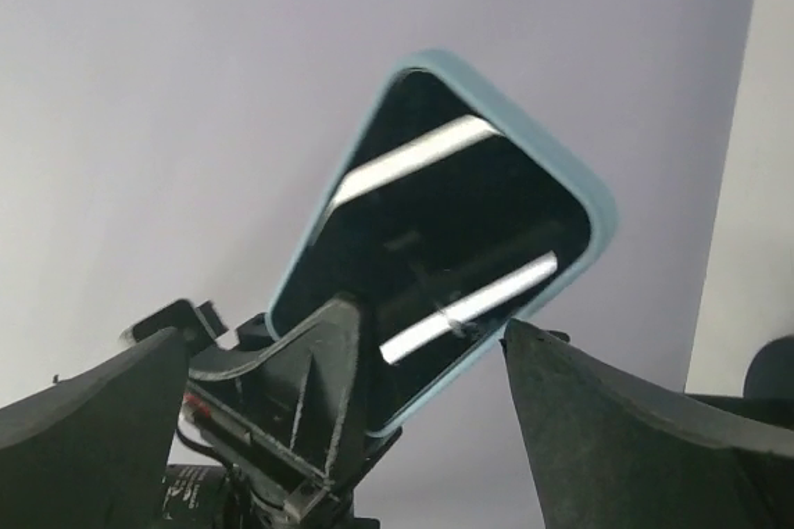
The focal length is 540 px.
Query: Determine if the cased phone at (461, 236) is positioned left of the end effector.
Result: No
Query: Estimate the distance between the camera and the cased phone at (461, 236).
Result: ~15.8cm
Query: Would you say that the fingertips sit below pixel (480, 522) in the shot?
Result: No
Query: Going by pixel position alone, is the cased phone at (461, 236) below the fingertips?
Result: No
